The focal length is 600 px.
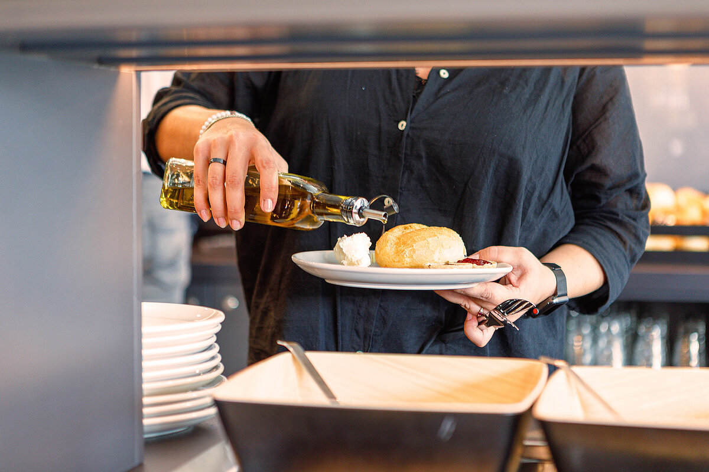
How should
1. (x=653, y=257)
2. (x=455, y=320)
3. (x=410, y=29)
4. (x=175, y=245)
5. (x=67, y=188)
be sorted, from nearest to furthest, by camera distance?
1. (x=410, y=29)
2. (x=67, y=188)
3. (x=455, y=320)
4. (x=653, y=257)
5. (x=175, y=245)

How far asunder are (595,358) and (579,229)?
1.54 m

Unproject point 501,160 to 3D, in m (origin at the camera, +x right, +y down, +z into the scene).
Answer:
(0.25, -0.13, 1.03)

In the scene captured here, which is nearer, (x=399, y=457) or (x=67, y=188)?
(x=399, y=457)

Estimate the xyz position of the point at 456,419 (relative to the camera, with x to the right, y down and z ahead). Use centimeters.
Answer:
(6, 12, 38)

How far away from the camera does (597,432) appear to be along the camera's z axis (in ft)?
1.21

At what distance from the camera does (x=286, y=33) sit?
40cm

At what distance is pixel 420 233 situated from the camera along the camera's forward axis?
0.96 m

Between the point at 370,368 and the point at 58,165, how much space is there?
0.33m

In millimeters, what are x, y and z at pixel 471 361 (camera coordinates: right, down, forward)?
(103, 111, 530)

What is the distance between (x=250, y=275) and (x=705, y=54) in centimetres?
96

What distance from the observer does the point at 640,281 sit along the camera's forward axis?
7.37 feet

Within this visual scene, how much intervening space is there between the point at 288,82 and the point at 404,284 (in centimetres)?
56

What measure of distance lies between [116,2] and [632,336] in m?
2.55

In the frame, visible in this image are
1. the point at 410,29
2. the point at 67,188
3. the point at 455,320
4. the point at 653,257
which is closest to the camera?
the point at 410,29

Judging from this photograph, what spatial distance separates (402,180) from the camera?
1.07 meters

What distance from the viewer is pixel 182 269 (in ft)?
9.45

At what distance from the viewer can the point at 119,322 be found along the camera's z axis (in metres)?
0.60

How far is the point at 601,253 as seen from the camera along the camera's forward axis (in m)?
1.05

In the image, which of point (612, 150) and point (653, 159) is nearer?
point (612, 150)

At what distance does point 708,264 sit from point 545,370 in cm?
221

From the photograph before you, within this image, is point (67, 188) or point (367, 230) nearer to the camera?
point (67, 188)

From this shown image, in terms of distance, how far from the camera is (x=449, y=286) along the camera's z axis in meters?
0.73
